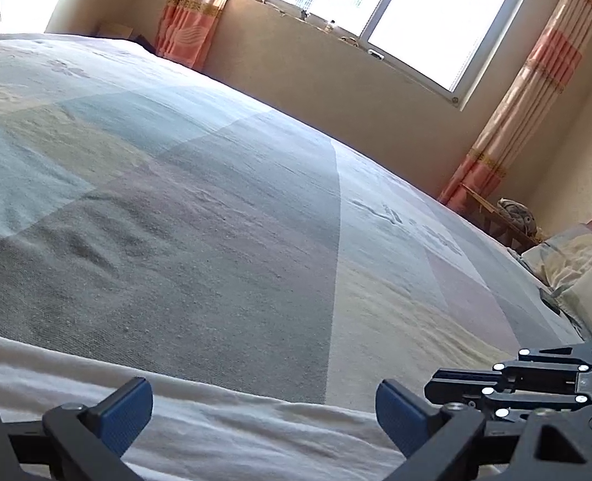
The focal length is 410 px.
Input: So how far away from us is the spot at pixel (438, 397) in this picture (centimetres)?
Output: about 28.0 cm
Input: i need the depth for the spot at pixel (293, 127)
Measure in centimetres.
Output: about 117.2 cm
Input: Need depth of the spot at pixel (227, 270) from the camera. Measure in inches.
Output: about 13.0 in
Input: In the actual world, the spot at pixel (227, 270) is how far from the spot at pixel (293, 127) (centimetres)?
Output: about 91.6 cm
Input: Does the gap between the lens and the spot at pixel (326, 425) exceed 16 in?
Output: no
